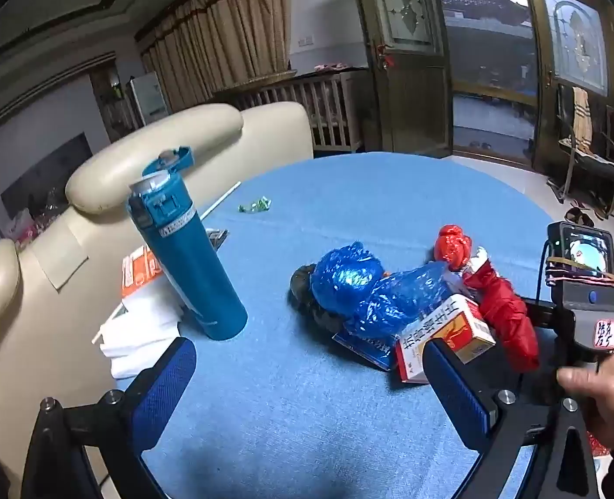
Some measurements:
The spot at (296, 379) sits 262 millimetres from the camera.
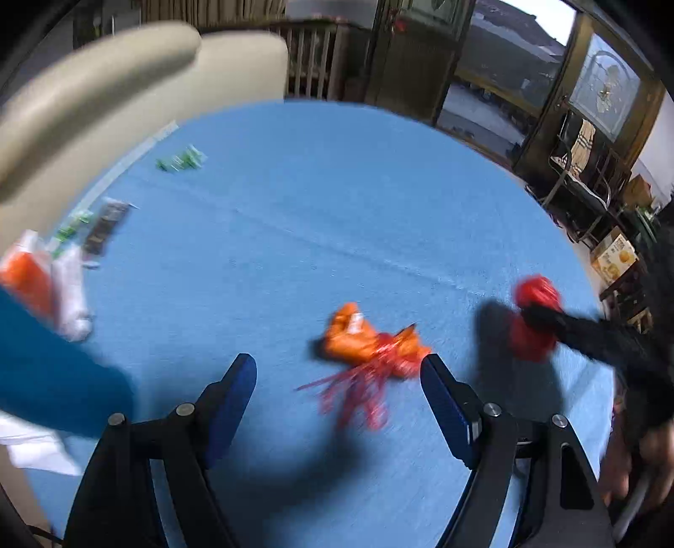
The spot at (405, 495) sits 132 millimetres from the camera.
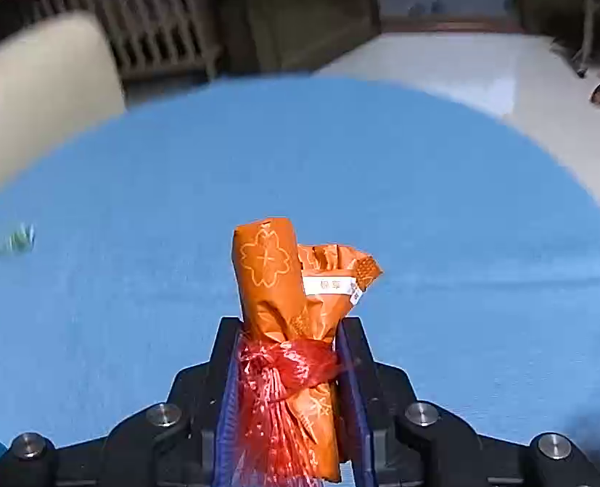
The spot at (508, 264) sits 366 millimetres from the camera.
